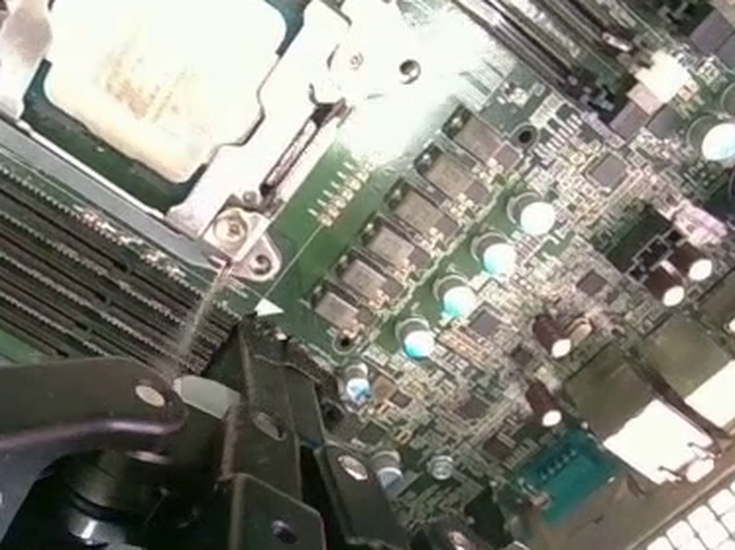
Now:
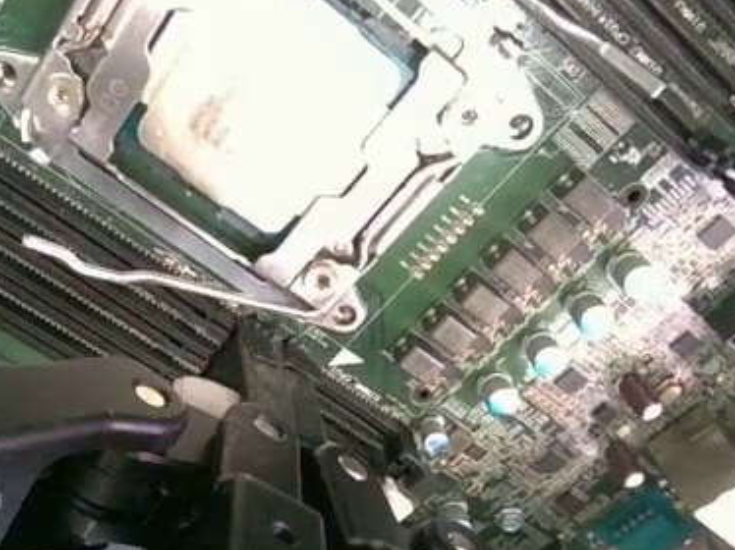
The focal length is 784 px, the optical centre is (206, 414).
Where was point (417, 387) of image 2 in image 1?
[338, 336]
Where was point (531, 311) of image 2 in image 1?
[439, 254]
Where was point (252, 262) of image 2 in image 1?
[164, 213]
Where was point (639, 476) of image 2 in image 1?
[556, 414]
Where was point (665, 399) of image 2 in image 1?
[575, 337]
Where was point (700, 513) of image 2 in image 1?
[611, 443]
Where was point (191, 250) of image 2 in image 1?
[108, 205]
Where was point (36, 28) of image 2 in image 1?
out of view
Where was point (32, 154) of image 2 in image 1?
out of view
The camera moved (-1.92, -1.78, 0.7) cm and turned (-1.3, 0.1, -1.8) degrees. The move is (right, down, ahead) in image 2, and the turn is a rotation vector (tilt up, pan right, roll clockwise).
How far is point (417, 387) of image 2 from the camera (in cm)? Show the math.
Same point in image 1: (338, 336)
Lens distortion: small
Corrected for the turn = (338, 336) rotated by (1.3, -0.1, 1.8) degrees = (340, 322)
Disparity in x = 340 - 417 = -77 px
Pixels from centre = 340 - 206 = 134 px
Depth = (focal length × move right - pixels from centre × move ahead) / disparity = (784 × (-1.92) - 134 × 0.7) / (-77) = (-1505.28 - 93.8) / (-77) = -1599.08 / (-77) = 20.8 cm
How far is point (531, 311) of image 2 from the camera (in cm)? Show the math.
Same point in image 1: (439, 254)
Lens distortion: small
Corrected for the turn = (439, 254) rotated by (1.3, -0.1, 1.8) degrees = (444, 243)
Disparity in x = 444 - 531 = -87 px
Pixels from centre = 444 - 206 = 238 px
Depth = (focal length × move right - pixels from centre × move ahead) / disparity = (784 × (-1.92) - 238 × 0.7) / (-87) = (-1505.28 - 166.6) / (-87) = -1671.88 / (-87) = 19.2 cm
